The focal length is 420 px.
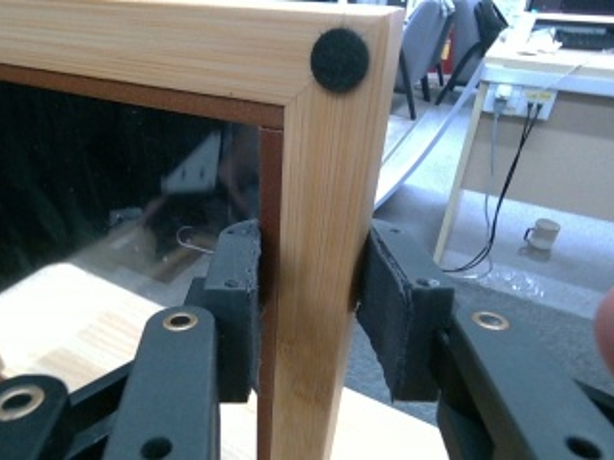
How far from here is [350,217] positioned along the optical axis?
0.276 feet

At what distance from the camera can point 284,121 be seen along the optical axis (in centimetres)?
8.0

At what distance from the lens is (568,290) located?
1.519 meters

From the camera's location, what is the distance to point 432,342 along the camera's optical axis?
77 millimetres

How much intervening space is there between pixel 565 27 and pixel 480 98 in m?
0.383

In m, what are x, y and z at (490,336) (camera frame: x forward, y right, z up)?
(0.068, 0.029, -0.017)

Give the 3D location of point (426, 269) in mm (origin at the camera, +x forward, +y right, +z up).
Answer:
(80, 22, -7)

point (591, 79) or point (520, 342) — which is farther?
point (591, 79)

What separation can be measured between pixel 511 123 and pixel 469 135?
0.386ft

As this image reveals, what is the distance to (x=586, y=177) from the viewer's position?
1.253 m

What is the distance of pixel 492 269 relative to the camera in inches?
62.89

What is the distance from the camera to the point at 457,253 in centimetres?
166.0

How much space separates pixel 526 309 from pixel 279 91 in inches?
61.53

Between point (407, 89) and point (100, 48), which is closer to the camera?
point (100, 48)

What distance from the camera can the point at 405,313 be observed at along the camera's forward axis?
7.5 centimetres

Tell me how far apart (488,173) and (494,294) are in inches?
16.92

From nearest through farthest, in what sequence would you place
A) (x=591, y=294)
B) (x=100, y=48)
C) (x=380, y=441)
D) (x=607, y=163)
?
(x=100, y=48), (x=380, y=441), (x=607, y=163), (x=591, y=294)

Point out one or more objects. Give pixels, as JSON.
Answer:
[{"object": "glass-paned lid", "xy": [323, 192]}]
